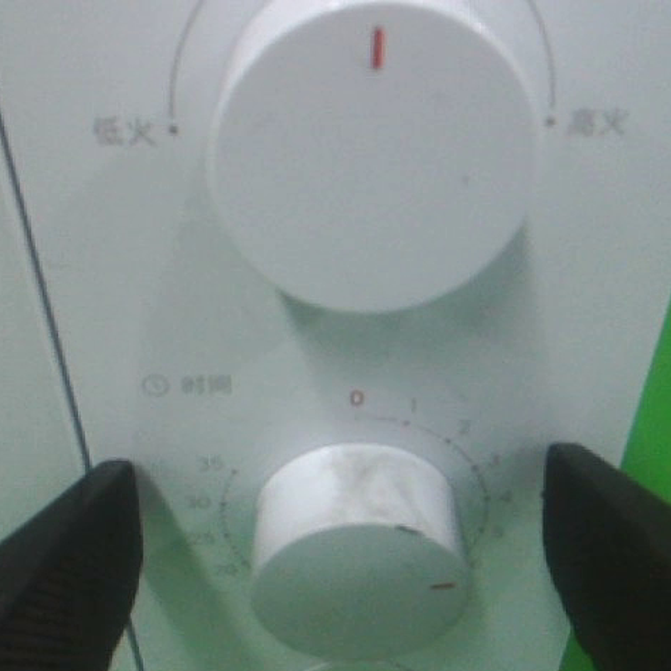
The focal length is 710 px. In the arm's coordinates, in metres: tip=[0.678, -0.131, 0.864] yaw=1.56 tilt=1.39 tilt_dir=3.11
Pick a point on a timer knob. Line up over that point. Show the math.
Timer knob: pixel (359, 545)
Going straight down, the gripper lands at: (334, 499)
Gap right in the picture ≈ 0.003 m
Gap up in the picture ≈ -0.010 m
Picture right, in the arm's axes = (cos(yaw), sin(yaw)) = (cos(1.56), sin(1.56)) = (0.011, 1.000)
Picture up, in the arm's axes = (-sin(yaw), cos(yaw)) = (-1.000, 0.011)
Move = gap right × picture right + gap up × picture up = 0.003 × (0.011, 1.000) + (-0.010) × (-1.000, 0.011) = (0.010, 0.003) m
New position = tip + move = (0.678, -0.131) + (0.010, 0.003) = (0.688, -0.128) m
Length of the move = √(0.010² + 0.003²) = 0.010 m
Lined up already (within 0.02 m)? 0.010 < 0.02, so yes
